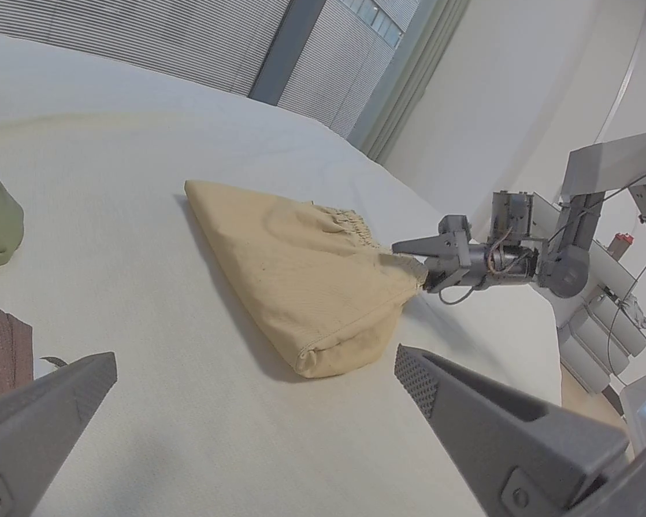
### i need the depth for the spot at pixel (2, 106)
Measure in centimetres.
22.2 centimeters

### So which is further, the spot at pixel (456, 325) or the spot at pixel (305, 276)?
the spot at pixel (456, 325)

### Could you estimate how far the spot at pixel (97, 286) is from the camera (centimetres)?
18.9 centimeters

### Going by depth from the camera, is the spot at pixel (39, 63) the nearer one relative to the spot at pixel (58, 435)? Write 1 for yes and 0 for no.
0

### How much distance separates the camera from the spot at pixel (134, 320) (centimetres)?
19.2 centimeters

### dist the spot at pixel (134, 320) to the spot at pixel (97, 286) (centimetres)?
4.1 centimeters

